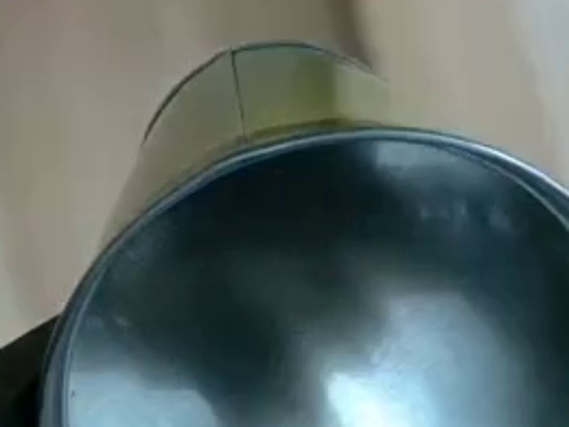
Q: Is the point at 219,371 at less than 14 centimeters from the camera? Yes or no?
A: yes
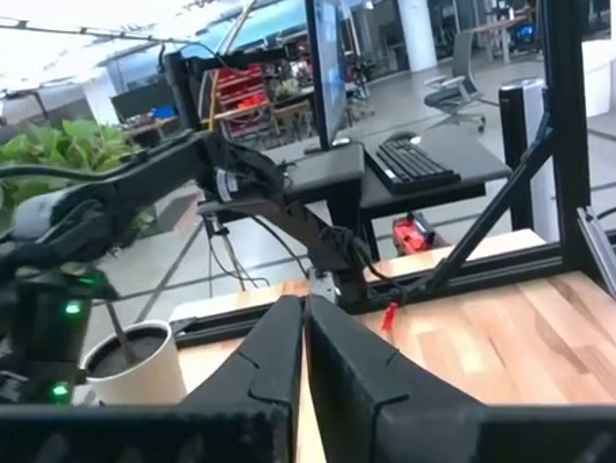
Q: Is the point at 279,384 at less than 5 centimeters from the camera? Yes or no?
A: no
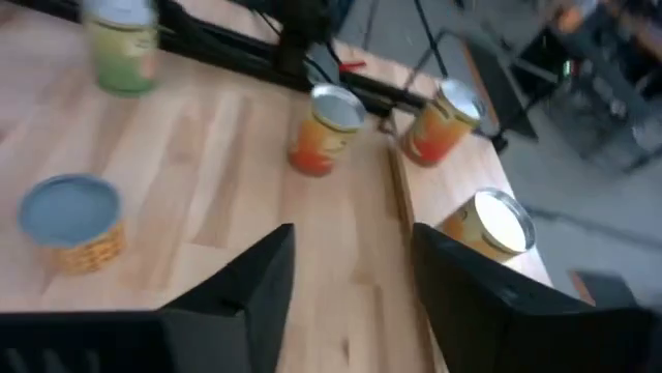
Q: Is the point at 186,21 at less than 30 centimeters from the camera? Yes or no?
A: no
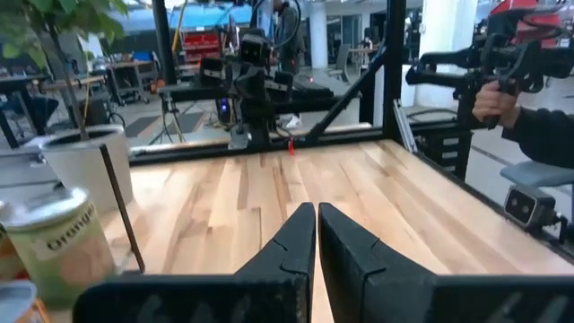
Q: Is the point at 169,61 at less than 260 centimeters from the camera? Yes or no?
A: yes
